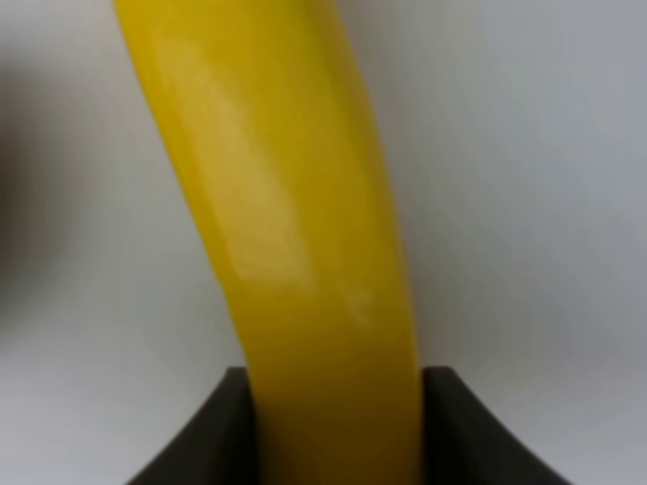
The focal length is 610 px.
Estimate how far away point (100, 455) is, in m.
0.139
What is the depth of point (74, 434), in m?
0.137
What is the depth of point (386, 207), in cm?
9.2
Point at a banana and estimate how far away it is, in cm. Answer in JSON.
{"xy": [294, 231], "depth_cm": 8.7}
